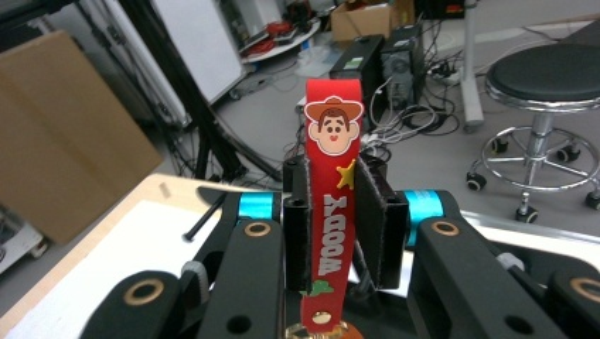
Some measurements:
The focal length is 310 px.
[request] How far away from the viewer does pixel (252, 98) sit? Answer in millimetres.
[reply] 2335
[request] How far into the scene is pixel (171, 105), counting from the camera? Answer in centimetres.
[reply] 194.6
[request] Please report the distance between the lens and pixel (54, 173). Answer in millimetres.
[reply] 1540
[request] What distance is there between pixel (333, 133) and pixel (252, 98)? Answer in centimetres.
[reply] 233.3
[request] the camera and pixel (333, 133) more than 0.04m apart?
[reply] Yes.
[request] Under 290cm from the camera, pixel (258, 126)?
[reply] Yes.
